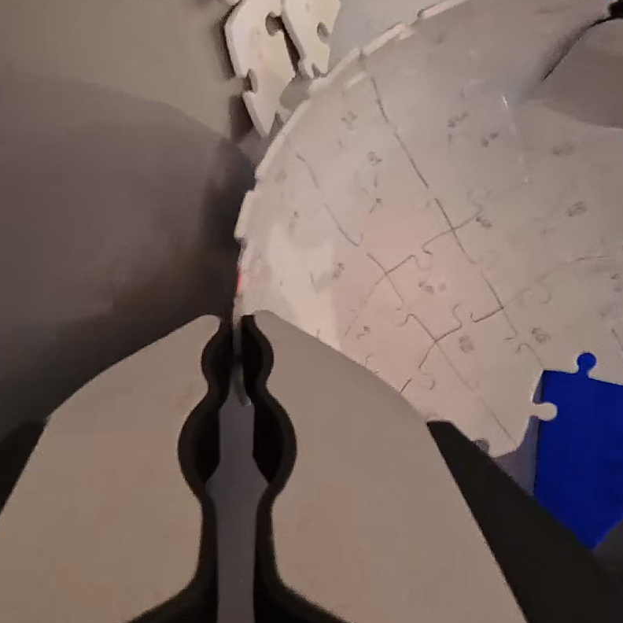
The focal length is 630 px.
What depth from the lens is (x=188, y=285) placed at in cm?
14.7

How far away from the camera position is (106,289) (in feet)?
0.406

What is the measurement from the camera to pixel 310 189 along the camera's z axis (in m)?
0.159

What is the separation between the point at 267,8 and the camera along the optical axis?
17.0cm

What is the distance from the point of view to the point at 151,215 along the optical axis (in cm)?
13.5

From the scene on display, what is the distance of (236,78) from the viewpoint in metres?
0.162

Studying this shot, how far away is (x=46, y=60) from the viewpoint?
111 millimetres

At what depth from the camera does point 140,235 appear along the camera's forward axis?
13.3 centimetres

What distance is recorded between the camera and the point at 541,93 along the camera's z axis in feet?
0.550
